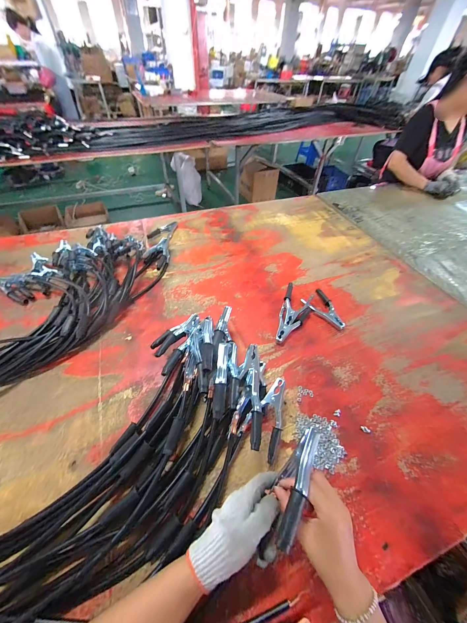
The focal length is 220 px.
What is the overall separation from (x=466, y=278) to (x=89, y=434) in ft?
4.062

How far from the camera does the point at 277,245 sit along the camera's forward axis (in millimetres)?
926

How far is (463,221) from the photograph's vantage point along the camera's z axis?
3.618ft

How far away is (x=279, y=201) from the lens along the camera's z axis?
1.172 metres

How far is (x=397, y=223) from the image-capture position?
3.448ft

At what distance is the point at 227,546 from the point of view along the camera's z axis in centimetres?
28.0

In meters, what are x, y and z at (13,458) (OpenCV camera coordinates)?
(-0.413, 0.275, 0.423)

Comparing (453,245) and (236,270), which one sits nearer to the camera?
(236,270)

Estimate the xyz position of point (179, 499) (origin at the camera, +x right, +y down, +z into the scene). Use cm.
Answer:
(-8.9, 31.1, 37.3)

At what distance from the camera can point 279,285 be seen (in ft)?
2.469

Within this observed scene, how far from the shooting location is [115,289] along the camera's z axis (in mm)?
681

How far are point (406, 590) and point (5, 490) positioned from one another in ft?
2.841

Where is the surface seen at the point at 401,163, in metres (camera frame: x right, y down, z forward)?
(1.010, -0.889, 1.355)

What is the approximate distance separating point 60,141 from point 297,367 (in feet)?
8.123

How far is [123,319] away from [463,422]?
2.768 feet

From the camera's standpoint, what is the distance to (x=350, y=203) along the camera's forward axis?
117.9 centimetres

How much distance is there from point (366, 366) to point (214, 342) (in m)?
0.385

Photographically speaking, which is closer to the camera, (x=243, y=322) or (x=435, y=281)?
(x=243, y=322)

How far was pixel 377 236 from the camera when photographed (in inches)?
38.78

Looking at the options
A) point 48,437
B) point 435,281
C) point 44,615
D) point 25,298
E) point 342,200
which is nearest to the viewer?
point 44,615

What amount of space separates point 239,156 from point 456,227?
195.2 centimetres

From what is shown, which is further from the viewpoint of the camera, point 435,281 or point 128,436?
point 435,281

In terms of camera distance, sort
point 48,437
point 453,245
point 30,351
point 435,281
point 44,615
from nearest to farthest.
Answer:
point 44,615 < point 48,437 < point 30,351 < point 435,281 < point 453,245
